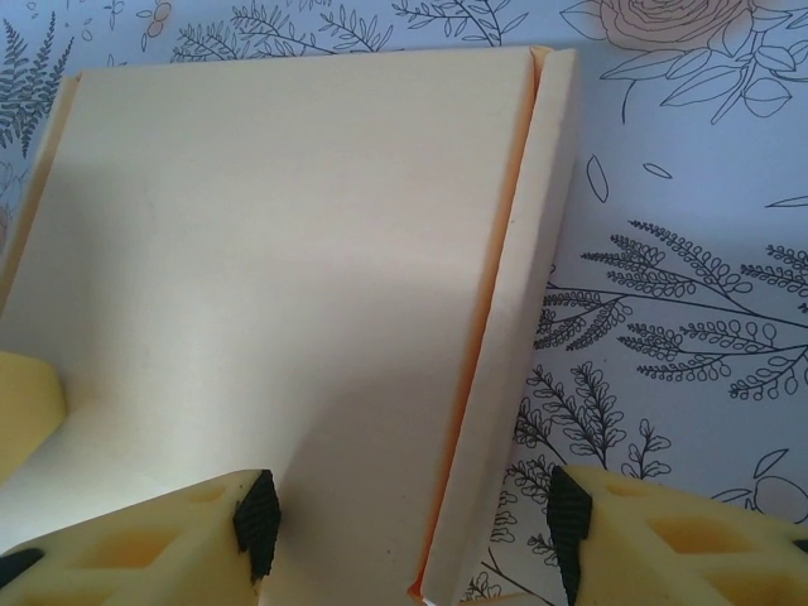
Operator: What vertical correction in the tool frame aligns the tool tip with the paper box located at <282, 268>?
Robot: up by 0.032 meters
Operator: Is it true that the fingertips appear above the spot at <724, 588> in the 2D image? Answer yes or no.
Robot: yes
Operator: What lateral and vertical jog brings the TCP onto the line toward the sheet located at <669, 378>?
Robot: right by 0.058 meters, then up by 0.010 meters
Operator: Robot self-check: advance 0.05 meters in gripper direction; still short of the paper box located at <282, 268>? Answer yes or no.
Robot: no
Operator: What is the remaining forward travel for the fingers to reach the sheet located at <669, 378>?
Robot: 0.022 meters
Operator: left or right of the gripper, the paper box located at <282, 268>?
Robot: left
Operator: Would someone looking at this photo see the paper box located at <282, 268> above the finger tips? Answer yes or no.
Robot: yes
